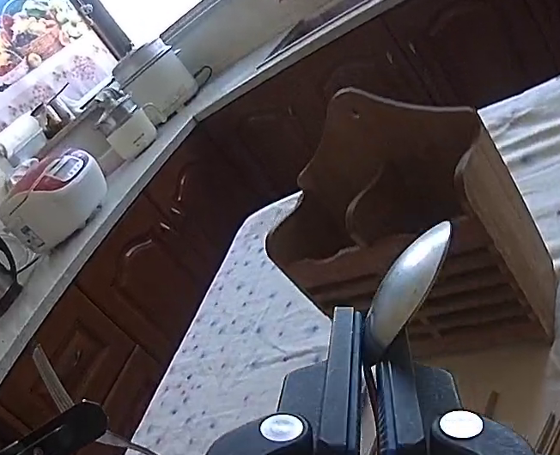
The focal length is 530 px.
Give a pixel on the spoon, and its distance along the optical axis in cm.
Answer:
(408, 288), 10.9 cm

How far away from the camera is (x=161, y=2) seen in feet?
7.404

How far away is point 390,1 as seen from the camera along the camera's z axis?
1.229 metres

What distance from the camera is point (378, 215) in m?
0.304

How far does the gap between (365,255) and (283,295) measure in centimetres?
27.0

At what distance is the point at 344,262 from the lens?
0.317 meters

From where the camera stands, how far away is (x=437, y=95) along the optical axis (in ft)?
4.450

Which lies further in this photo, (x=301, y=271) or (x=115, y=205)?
(x=115, y=205)

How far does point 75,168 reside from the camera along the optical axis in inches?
54.47

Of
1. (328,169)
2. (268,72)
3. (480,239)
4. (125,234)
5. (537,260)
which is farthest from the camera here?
(268,72)

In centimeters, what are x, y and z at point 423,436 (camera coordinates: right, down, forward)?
(2.2, 3.5, 8.0)

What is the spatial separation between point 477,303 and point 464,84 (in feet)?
3.792

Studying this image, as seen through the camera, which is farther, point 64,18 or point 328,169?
point 64,18

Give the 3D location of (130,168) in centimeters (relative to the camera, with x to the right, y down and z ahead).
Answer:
(-49.5, -18.4, 168.4)

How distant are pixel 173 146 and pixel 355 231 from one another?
4.463 feet

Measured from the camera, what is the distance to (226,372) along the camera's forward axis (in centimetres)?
52.3

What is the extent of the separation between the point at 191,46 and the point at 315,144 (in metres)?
0.924

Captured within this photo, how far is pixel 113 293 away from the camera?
1287 mm
